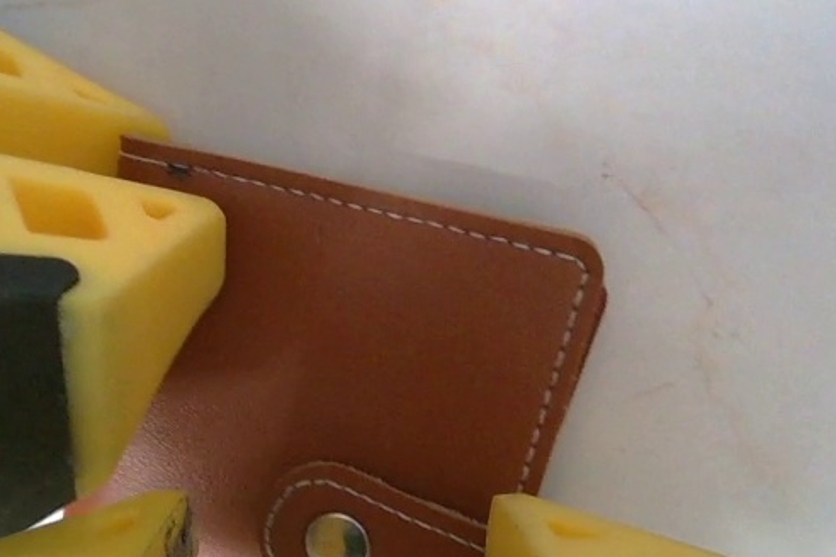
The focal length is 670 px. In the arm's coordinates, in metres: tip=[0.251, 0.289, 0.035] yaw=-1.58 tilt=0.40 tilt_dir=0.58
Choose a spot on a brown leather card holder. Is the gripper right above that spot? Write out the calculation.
Brown leather card holder: at (378, 371)
Spot straight below the gripper: (348, 509)
Gap right in the picture ≈ 0.004 m
Gap up in the picture ≈ 0.020 m
Picture right, in the arm's axes = (cos(yaw), sin(yaw)) = (cos(-1.58), sin(-1.58)) = (-0.009, -1.000)
Picture up, in the arm's axes = (-sin(yaw), cos(yaw)) = (1.000, -0.009)
Move = gap right * picture right + gap up * picture up = 0.004 * (-0.009, -1.000) + 0.020 * (1.000, -0.009) = (0.020, -0.004) m
Goal = tip + move = (0.251, 0.289) + (0.020, -0.004) = (0.271, 0.285) m
Distance to move = sqrt(0.020^2 + (-0.004)^2) = 0.02040 m
Lined up (within 0.02 m)? 0.02040 >= 0.02, so no
